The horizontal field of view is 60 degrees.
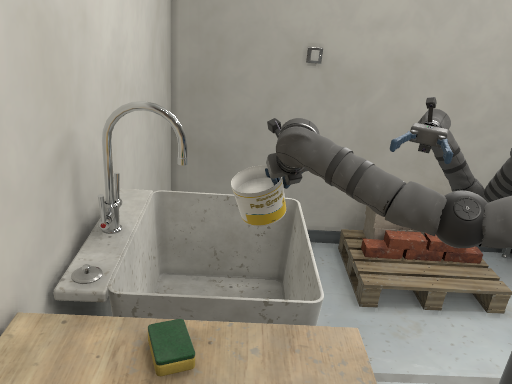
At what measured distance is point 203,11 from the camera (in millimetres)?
2391

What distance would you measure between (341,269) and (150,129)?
141.7 cm

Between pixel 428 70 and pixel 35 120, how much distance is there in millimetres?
2260

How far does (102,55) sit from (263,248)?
801mm

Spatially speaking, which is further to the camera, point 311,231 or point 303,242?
point 311,231

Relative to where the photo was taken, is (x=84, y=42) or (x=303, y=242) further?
(x=303, y=242)

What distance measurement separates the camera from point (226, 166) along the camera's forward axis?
275.3 cm

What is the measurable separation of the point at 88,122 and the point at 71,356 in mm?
645

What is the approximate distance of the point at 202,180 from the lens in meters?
2.787

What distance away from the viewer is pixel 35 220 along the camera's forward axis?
2.940ft

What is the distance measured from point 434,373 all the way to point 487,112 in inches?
61.26

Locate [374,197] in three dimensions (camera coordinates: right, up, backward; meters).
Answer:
(0.210, -0.010, -0.790)

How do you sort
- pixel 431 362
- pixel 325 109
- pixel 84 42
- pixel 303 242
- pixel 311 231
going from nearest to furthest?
pixel 84 42 < pixel 303 242 < pixel 431 362 < pixel 325 109 < pixel 311 231

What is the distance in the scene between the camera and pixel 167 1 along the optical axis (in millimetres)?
2274

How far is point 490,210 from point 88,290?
80.7 centimetres

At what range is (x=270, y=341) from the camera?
815 mm

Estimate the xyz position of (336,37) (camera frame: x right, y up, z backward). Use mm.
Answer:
(444, 852, -2460)

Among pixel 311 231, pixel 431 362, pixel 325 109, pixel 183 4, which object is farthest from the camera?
pixel 311 231

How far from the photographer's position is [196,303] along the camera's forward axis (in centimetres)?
98.7

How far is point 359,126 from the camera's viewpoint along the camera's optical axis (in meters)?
2.669

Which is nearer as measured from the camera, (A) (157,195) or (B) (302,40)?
(A) (157,195)

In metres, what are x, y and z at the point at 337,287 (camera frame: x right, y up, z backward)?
(0.461, -0.541, -2.526)

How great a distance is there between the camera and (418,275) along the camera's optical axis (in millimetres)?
2457
